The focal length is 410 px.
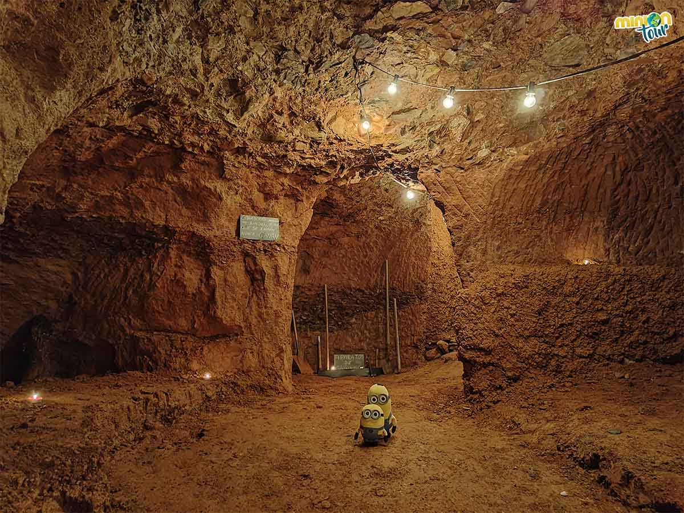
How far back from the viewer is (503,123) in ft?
14.3

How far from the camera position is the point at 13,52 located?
2.40 meters

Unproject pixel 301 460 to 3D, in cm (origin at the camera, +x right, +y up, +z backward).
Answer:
(-30, -152, -303)

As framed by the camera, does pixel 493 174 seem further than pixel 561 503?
Yes

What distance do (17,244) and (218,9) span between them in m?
3.49

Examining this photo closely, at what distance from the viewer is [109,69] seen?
10.2ft

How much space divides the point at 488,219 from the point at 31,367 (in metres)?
5.57

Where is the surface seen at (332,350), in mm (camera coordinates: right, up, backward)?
(-181, -1819, -7832)

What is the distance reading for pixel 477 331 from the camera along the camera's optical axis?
425 centimetres

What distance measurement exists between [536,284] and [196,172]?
385 cm

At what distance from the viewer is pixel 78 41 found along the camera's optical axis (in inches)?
109

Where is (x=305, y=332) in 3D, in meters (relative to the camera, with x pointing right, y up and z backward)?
(-0.71, -1.47, -7.85)

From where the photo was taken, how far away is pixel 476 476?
108 inches

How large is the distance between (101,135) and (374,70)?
9.01 feet

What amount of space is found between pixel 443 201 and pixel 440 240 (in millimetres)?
1631

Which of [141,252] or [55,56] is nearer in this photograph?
[55,56]

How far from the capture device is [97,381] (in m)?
4.22

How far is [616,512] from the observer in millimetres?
2213

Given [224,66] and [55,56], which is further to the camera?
[224,66]

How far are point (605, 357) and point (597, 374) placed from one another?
17 cm

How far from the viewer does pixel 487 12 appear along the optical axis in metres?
3.73

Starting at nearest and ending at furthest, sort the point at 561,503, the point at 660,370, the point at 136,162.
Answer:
the point at 561,503, the point at 660,370, the point at 136,162

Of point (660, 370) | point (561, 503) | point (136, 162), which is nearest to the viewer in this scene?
point (561, 503)
